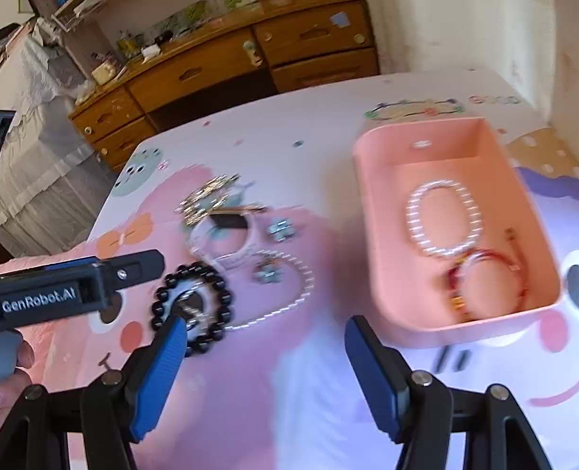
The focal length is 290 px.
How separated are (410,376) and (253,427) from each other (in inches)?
5.81

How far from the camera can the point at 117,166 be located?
3.652 feet

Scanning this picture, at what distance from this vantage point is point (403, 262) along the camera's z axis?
0.207 meters

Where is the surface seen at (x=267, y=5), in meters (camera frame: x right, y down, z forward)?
(-0.056, -0.795, 0.775)

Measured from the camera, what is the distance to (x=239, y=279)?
24.7cm

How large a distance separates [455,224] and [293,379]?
17.3 centimetres

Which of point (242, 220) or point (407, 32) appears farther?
point (407, 32)

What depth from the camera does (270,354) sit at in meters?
0.199

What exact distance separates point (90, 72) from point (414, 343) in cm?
151.8

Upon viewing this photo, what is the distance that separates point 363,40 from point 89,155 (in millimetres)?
1212

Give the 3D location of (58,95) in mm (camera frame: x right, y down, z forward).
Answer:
(-1007, -641, 874)

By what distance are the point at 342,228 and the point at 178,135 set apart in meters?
0.358

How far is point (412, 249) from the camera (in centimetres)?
21.0

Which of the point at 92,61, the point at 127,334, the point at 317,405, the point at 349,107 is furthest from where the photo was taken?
the point at 92,61

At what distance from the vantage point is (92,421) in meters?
0.048

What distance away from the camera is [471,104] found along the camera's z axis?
11.47 inches

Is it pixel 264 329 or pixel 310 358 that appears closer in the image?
pixel 310 358

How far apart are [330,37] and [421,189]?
0.721 meters

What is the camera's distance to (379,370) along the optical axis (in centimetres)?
7.5

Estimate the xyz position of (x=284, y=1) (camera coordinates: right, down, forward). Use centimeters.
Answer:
(0.2, -78.8, 74.7)

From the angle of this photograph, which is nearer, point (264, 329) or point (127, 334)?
point (264, 329)

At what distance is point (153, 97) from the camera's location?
2.838 feet

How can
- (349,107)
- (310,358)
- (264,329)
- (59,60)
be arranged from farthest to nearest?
(59,60) → (349,107) → (264,329) → (310,358)
